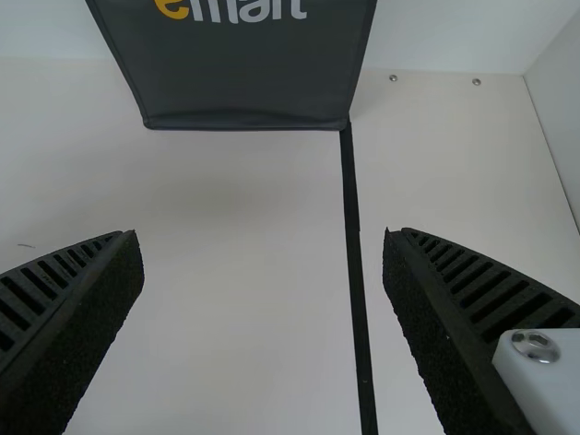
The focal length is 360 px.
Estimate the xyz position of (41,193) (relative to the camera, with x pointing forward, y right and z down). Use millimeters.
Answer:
(473, -330, -32)

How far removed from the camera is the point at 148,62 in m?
0.418

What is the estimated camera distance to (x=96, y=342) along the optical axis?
0.086 m

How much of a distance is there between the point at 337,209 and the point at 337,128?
0.131 meters

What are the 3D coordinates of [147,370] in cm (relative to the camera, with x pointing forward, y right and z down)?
(39.0, -15.4, 16.7)

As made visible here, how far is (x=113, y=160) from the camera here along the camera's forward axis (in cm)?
49.9

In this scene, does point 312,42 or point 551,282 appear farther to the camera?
point 551,282

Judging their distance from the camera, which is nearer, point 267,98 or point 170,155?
point 267,98

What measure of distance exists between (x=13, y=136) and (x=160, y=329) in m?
0.360

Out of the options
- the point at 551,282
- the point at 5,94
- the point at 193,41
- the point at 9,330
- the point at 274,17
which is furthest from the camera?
the point at 5,94

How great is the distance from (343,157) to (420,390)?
0.311m

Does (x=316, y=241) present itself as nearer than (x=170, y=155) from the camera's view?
Yes

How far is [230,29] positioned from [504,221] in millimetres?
424

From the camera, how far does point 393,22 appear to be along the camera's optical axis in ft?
1.713

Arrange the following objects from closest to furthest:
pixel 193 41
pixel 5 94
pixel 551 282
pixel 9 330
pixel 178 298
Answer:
1. pixel 9 330
2. pixel 193 41
3. pixel 178 298
4. pixel 551 282
5. pixel 5 94

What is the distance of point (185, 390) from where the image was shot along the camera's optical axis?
0.384 meters

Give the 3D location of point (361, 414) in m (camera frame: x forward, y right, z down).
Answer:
(0.384, 0.076, 0.209)

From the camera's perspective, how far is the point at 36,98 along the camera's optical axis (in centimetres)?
53.9

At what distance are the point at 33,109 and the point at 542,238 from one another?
0.747 metres

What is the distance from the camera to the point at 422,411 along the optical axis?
38.8 cm

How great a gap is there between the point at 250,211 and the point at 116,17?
25.8 cm

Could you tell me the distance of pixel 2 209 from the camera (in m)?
0.461

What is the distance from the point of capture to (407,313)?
9.6 centimetres
